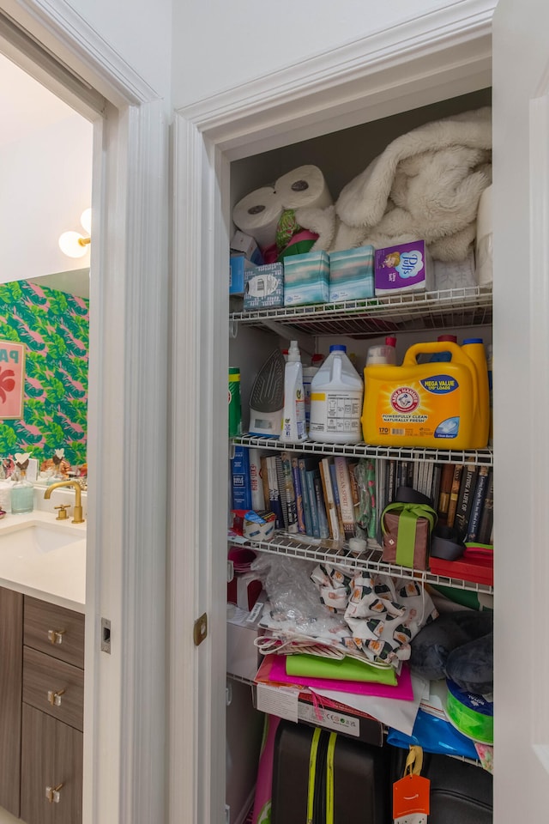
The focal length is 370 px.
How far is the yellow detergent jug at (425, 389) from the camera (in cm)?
89.6
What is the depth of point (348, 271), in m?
0.960
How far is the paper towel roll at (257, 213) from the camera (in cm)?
112.5
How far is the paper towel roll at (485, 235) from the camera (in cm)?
81.3
